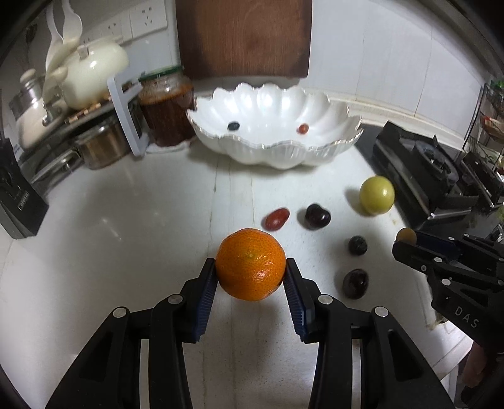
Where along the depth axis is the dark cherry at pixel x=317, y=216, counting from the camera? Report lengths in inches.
8 in
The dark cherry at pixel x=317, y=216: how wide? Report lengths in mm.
28 mm
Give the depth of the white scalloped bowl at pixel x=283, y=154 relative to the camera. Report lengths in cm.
21 cm
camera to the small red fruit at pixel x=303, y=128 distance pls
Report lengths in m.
0.32 m
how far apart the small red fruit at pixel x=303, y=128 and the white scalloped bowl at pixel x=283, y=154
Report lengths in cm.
15 cm
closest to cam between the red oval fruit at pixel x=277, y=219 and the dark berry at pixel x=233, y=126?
the red oval fruit
